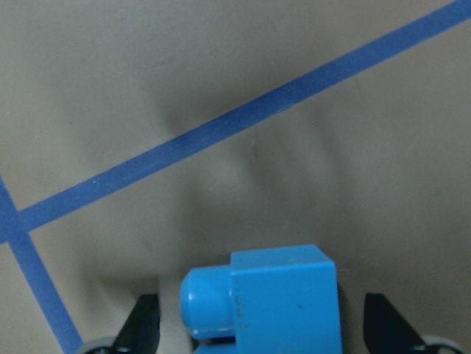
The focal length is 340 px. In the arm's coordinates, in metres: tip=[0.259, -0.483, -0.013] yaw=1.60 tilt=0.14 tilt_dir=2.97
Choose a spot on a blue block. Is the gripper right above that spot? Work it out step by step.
Blue block: pixel (280, 302)
Going straight down, the gripper lands at: (263, 301)
Error right in the image ≈ 0.002 m
Error up in the image ≈ 0.013 m
Image right, in the arm's axes = (cos(yaw), sin(yaw)) = (cos(1.60), sin(1.60)) = (-0.029, 1.000)
Image up, in the arm's axes = (-sin(yaw), cos(yaw)) = (-1.000, -0.029)
Move = error right × image right + error up × image up = 0.002 × (-0.029, 1.000) + 0.013 × (-1.000, -0.029) = (-0.013, 0.002) m
Goal = tip + move = (0.259, -0.483) + (-0.013, 0.002) = (0.246, -0.481) m
Length of the move = √((-0.013)² + 0.002²) = 0.013 m
Lined up (within 0.02 m)? 0.013 < 0.02, so yes
